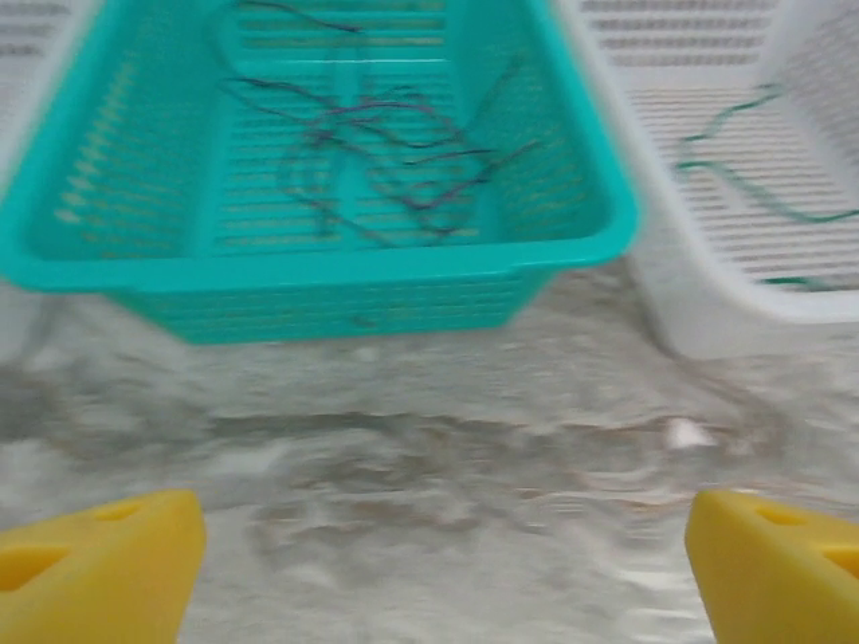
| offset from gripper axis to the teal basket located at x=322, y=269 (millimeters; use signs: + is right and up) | [-45, +5] |
